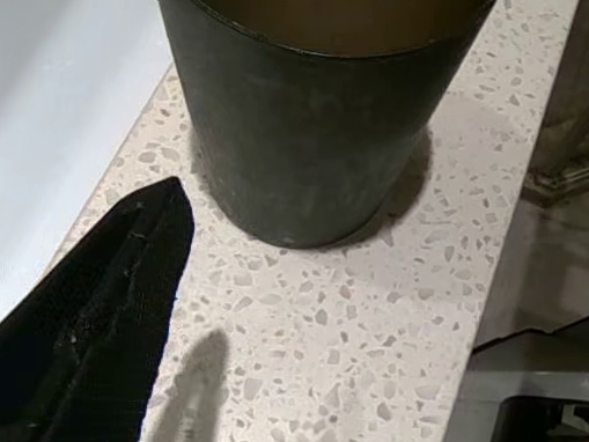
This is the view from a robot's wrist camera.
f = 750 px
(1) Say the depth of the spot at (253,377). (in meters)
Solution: 0.227
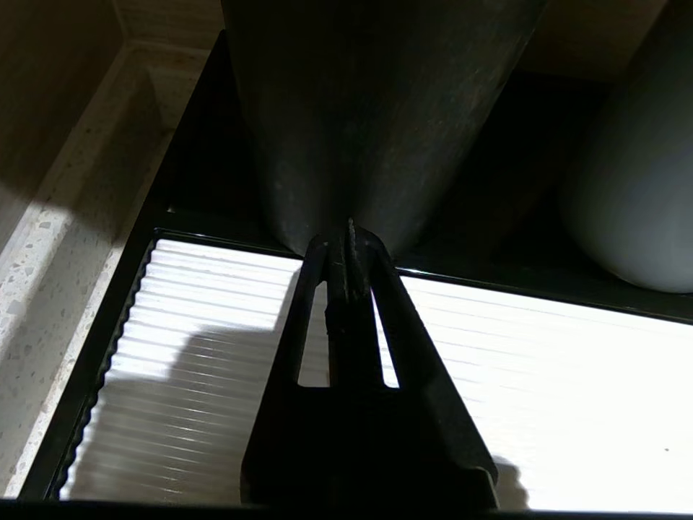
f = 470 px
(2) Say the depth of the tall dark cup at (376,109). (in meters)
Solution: 0.090
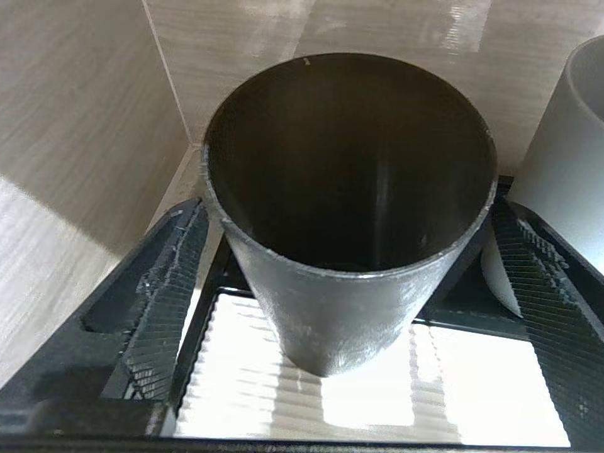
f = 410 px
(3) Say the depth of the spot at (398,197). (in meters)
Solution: 0.121
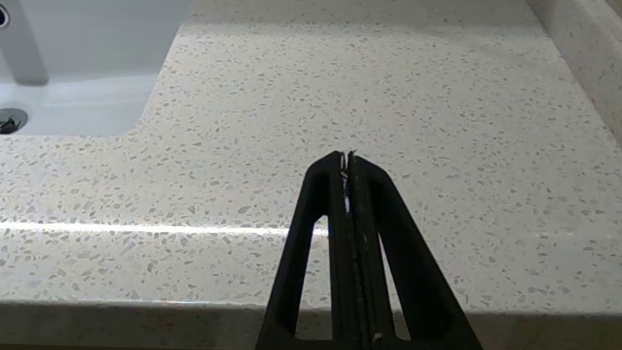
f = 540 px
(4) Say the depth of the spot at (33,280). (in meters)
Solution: 0.248
